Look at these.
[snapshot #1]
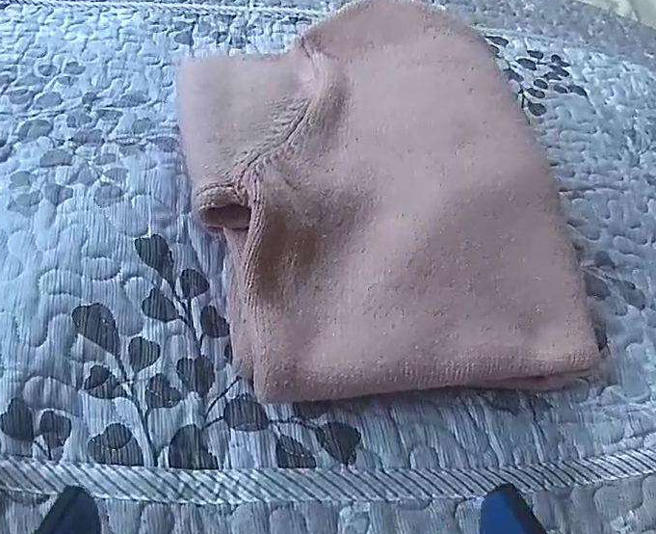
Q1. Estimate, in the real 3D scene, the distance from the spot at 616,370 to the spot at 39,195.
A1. 39.0 centimeters.

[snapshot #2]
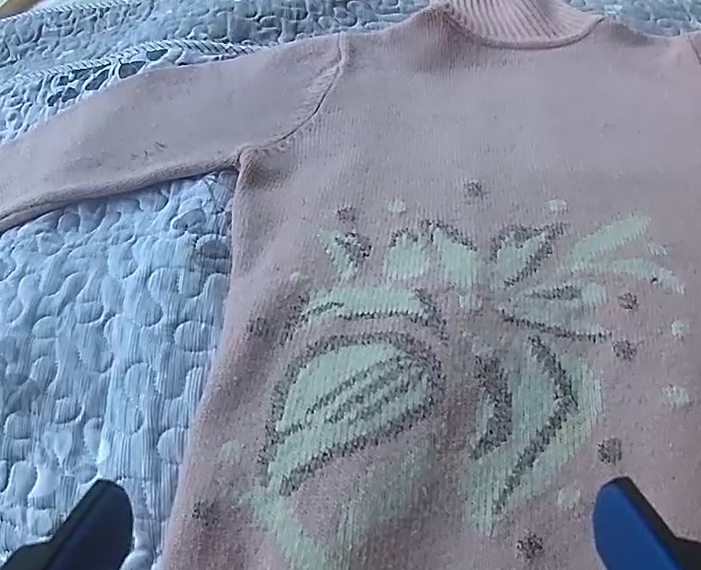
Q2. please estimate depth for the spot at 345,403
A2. 26.4 centimeters.

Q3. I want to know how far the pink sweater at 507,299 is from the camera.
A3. 30.1 centimeters.

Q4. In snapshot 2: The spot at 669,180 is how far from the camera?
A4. 34.9 centimeters.

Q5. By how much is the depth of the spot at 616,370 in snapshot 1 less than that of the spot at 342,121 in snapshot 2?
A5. 6.2 centimeters.

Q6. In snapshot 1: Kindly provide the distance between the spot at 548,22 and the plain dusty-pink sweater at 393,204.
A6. 47.9 centimeters.

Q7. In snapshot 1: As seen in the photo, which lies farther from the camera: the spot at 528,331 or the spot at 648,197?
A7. The spot at 648,197.

